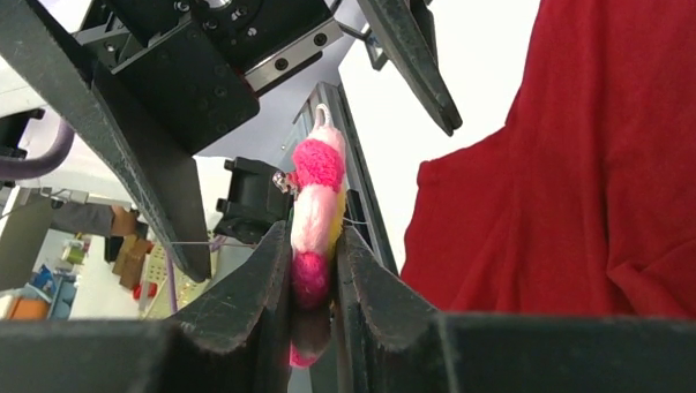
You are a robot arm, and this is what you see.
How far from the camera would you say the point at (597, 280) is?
11.5 inches.

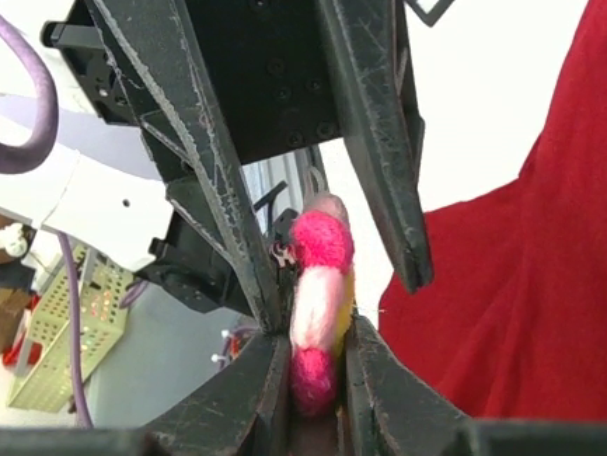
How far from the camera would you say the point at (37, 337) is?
43.2 inches.

